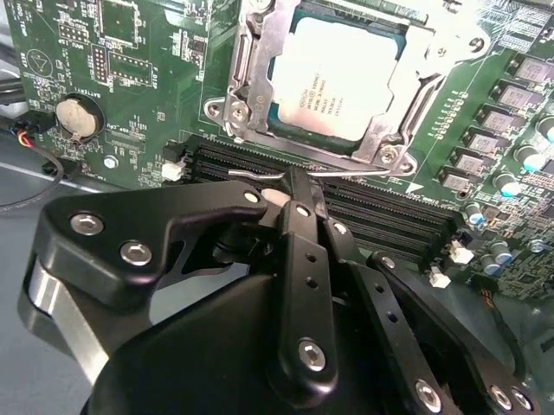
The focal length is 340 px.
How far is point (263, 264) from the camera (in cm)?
10.4
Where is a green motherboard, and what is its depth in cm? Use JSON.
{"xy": [129, 60], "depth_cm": 15.4}
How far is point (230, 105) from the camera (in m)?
0.154
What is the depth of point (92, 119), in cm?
16.8
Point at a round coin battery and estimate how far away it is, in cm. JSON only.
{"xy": [74, 116], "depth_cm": 16.8}
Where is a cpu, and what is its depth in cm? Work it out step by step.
Position in the image: (338, 78)
Edges: (275, 65), (390, 93)
Size in the image = √((390 - 275)² + (93 - 65)²) = 118 px
Physical size ≈ 4.8 cm
Distance = focal length · physical size / size in the image = 340 · 4.8 / 118 = 13.8 cm
